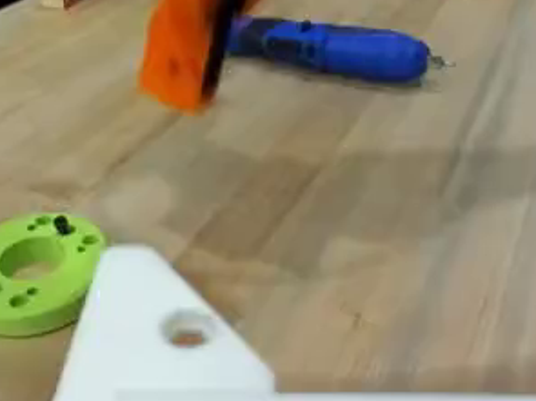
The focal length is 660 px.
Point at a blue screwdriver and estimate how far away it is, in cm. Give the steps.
Pixel: (366, 53)
Edges: (334, 72), (338, 25)
Apparent size = √((338 - 334)² + (72 - 25)²) = 47 px
Real size ≈ 4.3 cm
Distance = focal length · real size / apparent size = 660 · 4.3 / 47 = 60.4 cm
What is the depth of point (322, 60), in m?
0.614
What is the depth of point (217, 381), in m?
0.121
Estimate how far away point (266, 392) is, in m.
0.120
